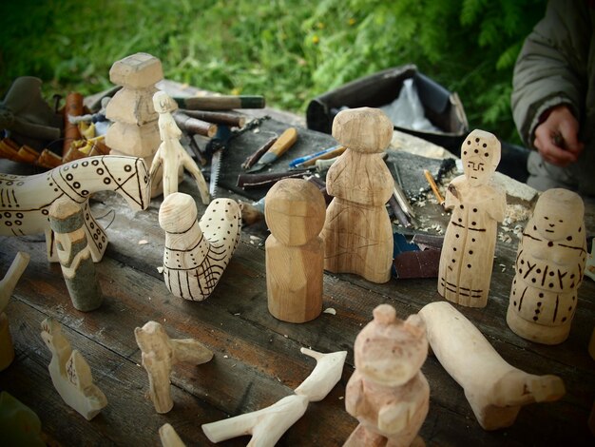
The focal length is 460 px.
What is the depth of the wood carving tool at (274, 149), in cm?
65.8
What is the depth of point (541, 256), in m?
0.395
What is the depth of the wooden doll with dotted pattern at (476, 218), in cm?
42.5
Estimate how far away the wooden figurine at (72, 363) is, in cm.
36.9
